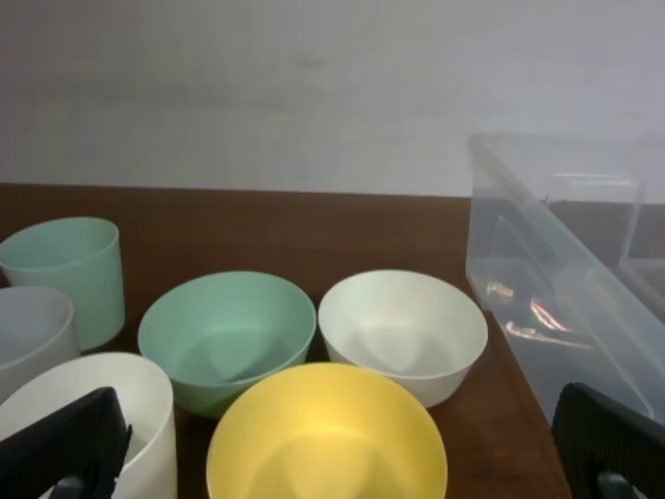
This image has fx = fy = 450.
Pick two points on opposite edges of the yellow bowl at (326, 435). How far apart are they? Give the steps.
Actual size ≈ 11.7 cm
Opposite edges: (216, 431), (437, 431)
Size in pixels = 437 − 216 = 221 px
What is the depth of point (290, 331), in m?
0.35
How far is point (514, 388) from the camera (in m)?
0.33
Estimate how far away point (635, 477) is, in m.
0.07
